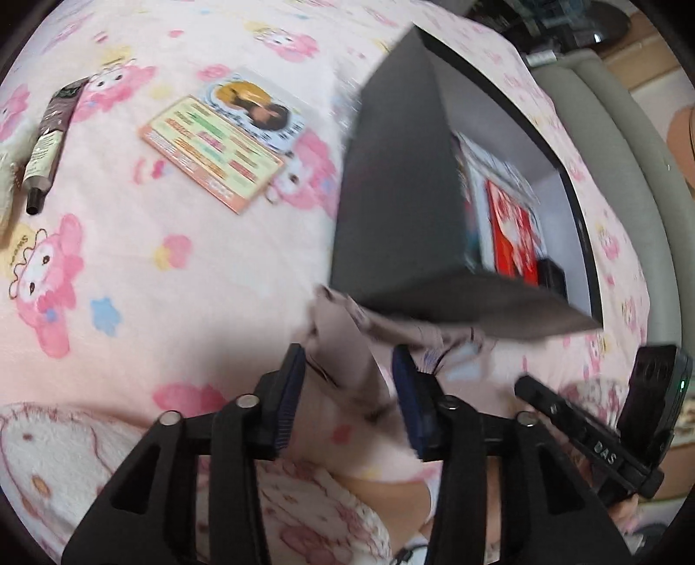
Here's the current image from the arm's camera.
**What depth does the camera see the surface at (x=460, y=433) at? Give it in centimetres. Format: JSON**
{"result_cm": 6.2}

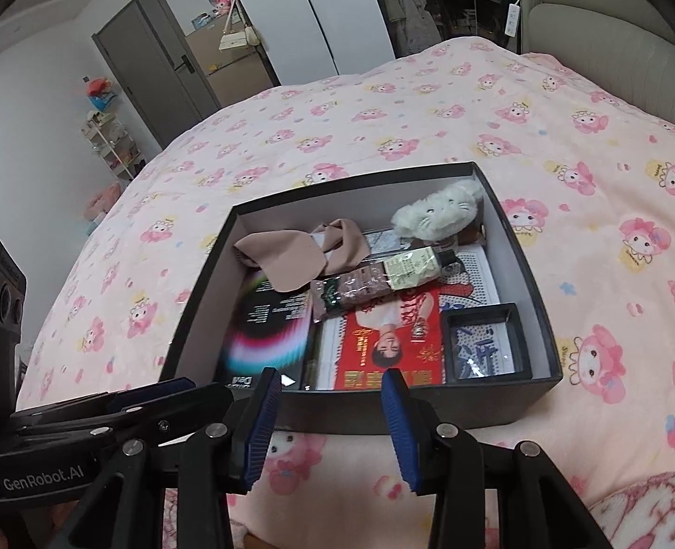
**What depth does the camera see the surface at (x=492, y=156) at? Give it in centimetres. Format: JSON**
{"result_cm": 40.3}

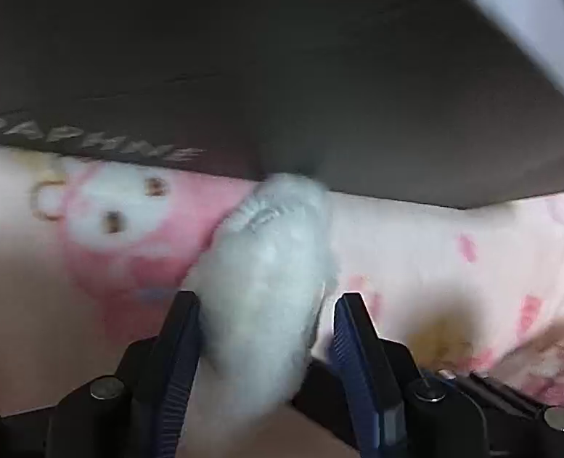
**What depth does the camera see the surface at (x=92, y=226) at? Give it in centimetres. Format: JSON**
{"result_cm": 12.4}

